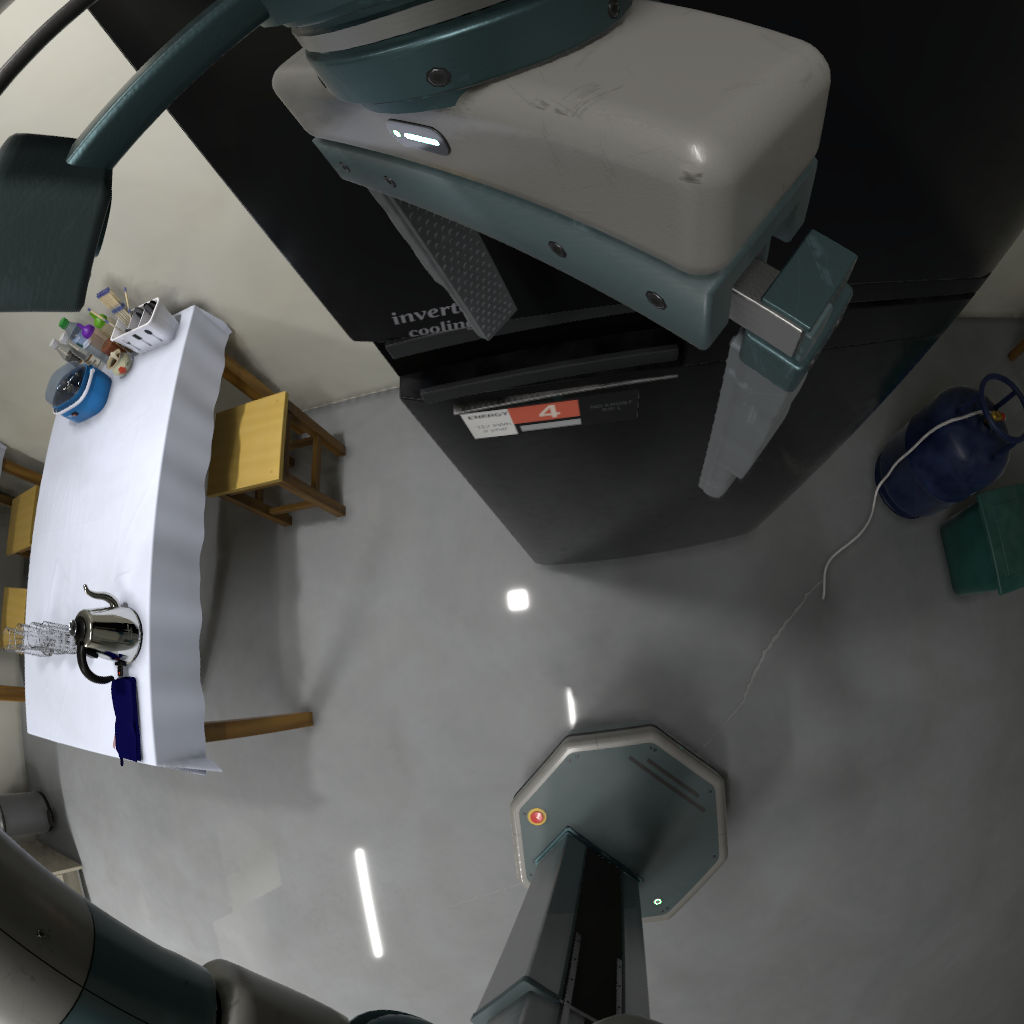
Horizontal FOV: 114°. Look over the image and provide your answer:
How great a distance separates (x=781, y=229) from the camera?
8.8 cm

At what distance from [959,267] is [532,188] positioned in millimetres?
535

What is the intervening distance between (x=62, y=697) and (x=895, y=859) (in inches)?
100.48

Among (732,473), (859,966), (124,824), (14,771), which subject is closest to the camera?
(732,473)

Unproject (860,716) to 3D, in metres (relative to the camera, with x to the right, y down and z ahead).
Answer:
(1.078, 0.633, 1.244)

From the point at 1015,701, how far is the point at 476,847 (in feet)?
6.390

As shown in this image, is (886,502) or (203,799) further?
(203,799)

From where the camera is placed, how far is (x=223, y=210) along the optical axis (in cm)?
94.1

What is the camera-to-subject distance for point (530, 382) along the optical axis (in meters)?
0.520

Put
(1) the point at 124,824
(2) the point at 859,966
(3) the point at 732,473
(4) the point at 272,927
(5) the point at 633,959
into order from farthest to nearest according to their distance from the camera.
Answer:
(1) the point at 124,824, (4) the point at 272,927, (2) the point at 859,966, (5) the point at 633,959, (3) the point at 732,473

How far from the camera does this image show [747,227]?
65 millimetres

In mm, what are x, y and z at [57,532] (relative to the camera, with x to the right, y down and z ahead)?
(-1339, 60, 1091)

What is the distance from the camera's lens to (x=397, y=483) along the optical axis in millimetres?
1743

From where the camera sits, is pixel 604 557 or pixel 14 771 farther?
pixel 14 771

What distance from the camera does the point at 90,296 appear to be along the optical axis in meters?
1.045

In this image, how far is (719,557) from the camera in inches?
57.96

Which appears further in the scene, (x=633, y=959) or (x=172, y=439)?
(x=172, y=439)

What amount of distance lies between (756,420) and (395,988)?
211.1 cm

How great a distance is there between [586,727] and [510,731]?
9.21 inches

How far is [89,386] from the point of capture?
1.096 m

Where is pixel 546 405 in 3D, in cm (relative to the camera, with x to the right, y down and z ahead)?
(3.8, -11.9, 56.3)

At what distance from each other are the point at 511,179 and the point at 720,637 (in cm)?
152.9

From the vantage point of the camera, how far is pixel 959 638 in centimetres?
121.9
